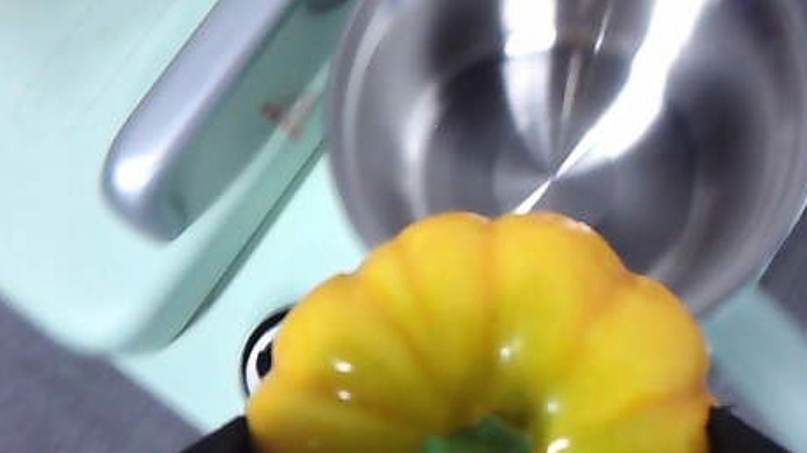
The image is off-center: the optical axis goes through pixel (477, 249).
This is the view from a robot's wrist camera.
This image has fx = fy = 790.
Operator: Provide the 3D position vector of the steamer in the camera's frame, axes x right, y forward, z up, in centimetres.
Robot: (4.2, 32.7, 7.1)
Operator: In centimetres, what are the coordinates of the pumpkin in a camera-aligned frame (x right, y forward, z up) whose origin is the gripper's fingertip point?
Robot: (0.0, -1.7, 0.4)
